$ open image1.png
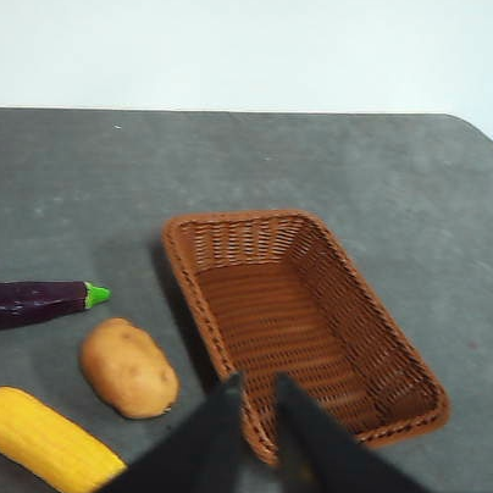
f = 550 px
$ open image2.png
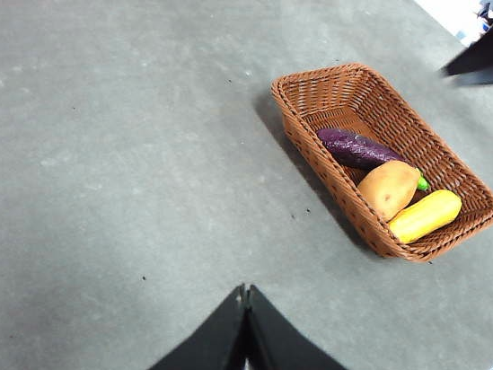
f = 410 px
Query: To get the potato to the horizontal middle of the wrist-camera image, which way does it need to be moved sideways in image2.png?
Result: left
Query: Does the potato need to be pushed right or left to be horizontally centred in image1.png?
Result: right
